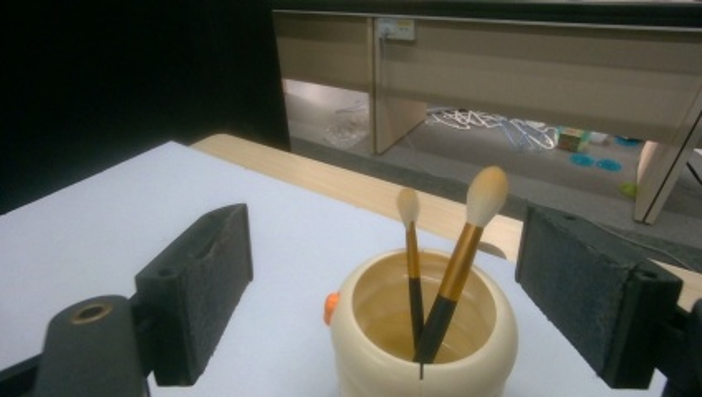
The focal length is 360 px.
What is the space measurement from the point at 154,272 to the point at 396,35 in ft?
5.50

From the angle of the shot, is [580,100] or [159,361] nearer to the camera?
[159,361]

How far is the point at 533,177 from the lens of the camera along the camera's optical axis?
1712 mm

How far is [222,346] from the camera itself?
0.30m

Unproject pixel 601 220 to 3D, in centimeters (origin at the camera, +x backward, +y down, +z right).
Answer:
(-144.3, 9.0, 101.3)

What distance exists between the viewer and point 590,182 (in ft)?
5.42

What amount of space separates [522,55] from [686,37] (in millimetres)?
461

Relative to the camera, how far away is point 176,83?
1134 millimetres

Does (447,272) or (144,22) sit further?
(144,22)

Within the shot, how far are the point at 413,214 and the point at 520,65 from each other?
1414 millimetres

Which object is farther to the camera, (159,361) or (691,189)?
(691,189)

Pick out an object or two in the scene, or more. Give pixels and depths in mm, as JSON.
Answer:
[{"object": "pot", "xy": [426, 381], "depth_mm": 168}, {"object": "thin brush", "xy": [409, 265], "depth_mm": 227}, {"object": "thicker brush", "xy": [459, 262], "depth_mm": 215}]

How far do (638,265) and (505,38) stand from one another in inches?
60.55

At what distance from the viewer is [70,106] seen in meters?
0.87

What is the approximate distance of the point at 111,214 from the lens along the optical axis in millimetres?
460

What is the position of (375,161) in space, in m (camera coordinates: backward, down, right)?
(-1.911, -0.197, 0.128)

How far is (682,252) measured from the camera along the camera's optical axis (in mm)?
1283

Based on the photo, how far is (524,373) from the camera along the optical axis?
10.57 inches
